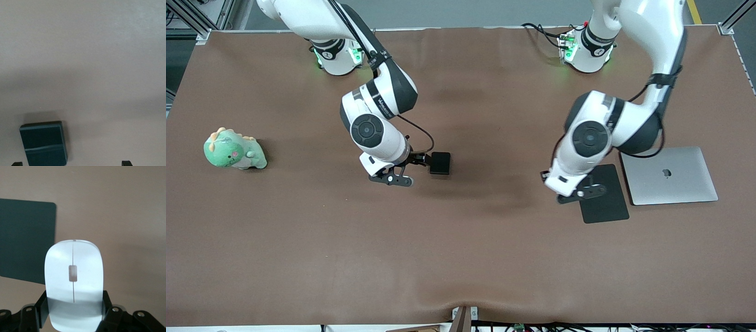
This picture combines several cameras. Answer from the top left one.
- Gripper needs to go left or right to reach the phone located at 44,144?
- left
- How far is the phone located at 44,144 in front of your fingers, counting only the gripper's forward direction? Round it.
- about 5in
